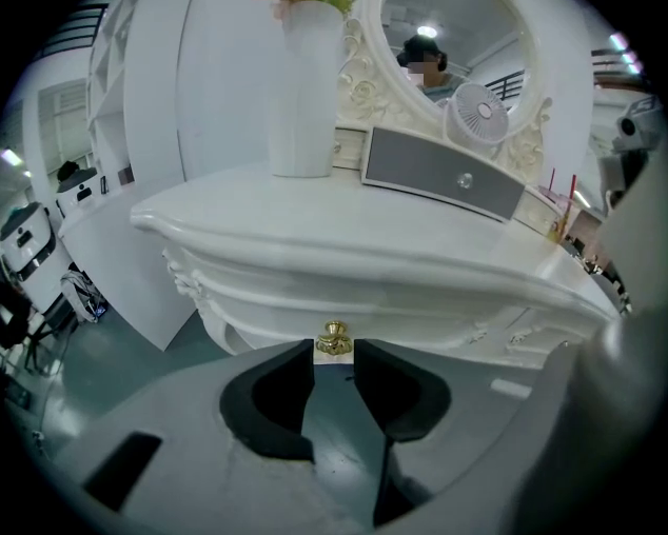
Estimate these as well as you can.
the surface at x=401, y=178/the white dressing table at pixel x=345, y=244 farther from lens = The surface at x=401, y=178
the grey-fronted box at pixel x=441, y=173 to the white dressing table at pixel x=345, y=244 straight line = 17 cm
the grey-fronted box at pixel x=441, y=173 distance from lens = 15 cm
